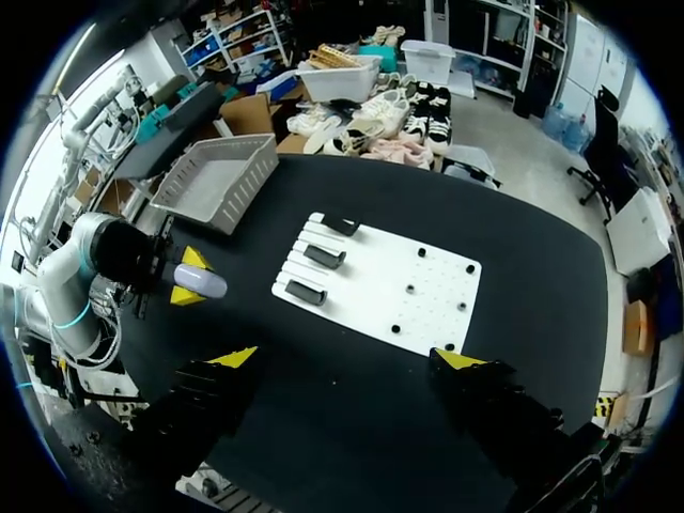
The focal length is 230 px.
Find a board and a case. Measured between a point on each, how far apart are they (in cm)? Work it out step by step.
Board: pixel (369, 282), depth ≈ 32.6 cm
Case: pixel (200, 282), depth ≈ 17.0 cm
Gap in the image plane ≈ 16.3 cm
Depth gap = 32.6 - 17.0 = 15.6 cm
Straight-line distance = √(gap in the image plane² + depth gap²) = √(16.3² + 15.6²) = 22.6 cm
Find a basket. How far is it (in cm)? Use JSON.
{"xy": [215, 182], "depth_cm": 50.8}
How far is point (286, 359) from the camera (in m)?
0.309
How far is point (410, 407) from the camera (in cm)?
25.6
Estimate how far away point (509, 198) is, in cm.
35.2
